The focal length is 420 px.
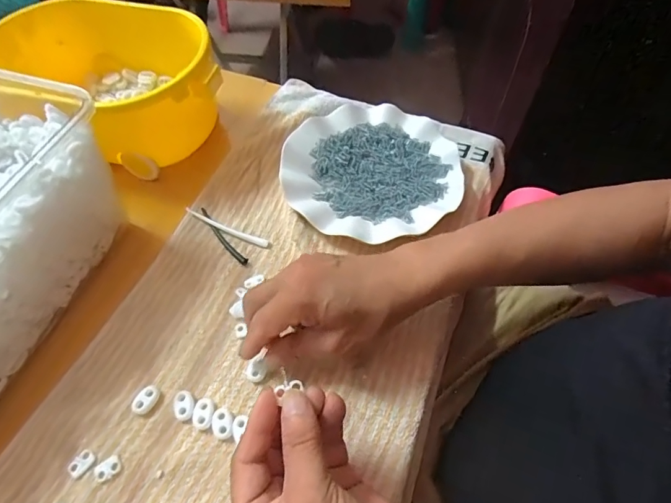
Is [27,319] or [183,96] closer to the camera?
[27,319]

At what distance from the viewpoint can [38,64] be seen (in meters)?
0.48

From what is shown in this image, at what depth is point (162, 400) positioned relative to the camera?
0.33m

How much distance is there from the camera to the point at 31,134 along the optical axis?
1.139ft

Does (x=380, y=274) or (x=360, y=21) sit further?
(x=360, y=21)

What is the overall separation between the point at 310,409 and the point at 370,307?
0.257 ft

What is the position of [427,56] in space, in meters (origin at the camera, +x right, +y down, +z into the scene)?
(0.319, -0.674, 1.456)

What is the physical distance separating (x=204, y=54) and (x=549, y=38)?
1.00 meters

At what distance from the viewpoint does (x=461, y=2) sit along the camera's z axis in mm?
1304

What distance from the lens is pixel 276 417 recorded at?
0.26 metres

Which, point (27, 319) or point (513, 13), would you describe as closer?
point (27, 319)

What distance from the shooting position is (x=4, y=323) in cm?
31.1

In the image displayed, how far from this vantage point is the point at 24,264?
30.6 cm

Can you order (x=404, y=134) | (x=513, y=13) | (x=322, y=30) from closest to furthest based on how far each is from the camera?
1. (x=404, y=134)
2. (x=513, y=13)
3. (x=322, y=30)

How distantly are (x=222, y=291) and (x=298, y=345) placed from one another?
10.7cm

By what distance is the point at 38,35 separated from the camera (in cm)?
47.1

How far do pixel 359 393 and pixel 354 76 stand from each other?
1.38m

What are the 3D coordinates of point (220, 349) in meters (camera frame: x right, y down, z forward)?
(-0.097, 0.083, 0.357)

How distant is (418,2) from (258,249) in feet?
4.01

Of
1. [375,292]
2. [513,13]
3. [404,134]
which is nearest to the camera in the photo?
[375,292]

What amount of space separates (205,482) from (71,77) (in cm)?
49.2

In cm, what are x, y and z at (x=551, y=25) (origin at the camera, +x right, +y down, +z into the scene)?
(53.5, -55.9, 104.2)

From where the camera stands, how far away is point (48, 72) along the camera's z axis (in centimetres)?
49.4
